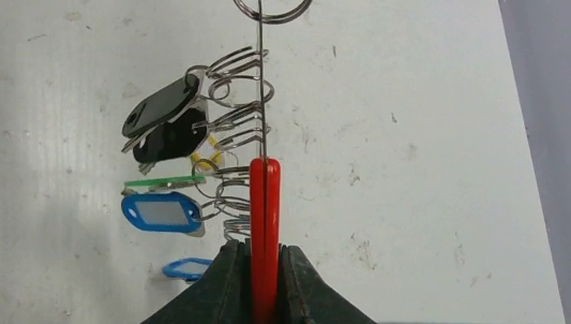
How far into the scene is the point at (x=470, y=212), counting from the camera?
(1) 0.063 metres
(2) 0.525 metres
(3) 0.128 metres
(4) 0.259 metres
(2) 0.525 metres
How much more distant than the point at (x=334, y=10) is the point at (x=567, y=197)?
(1) 0.173 metres
(2) 0.117 metres
(3) 0.080 metres
(4) 0.255 metres
(1) 0.173 metres
Tell which is farther away: the point at (x=499, y=74) or the point at (x=257, y=44).
(1) the point at (x=257, y=44)
(2) the point at (x=499, y=74)
(2) the point at (x=499, y=74)
